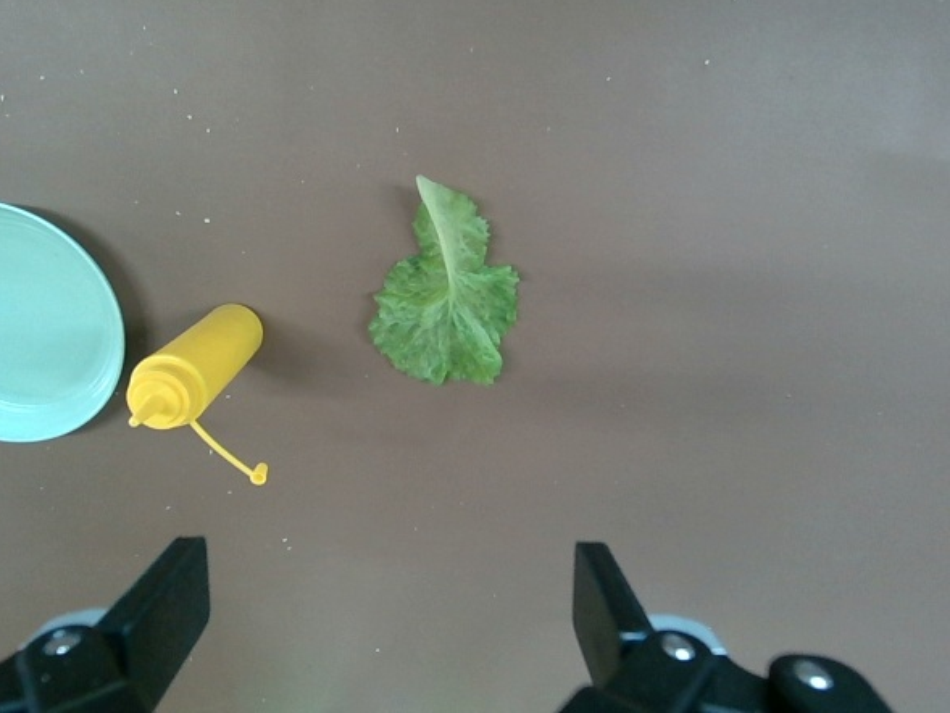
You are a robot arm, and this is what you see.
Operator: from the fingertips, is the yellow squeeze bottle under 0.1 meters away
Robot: no
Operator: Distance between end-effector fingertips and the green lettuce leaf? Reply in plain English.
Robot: I estimate 0.332 meters.
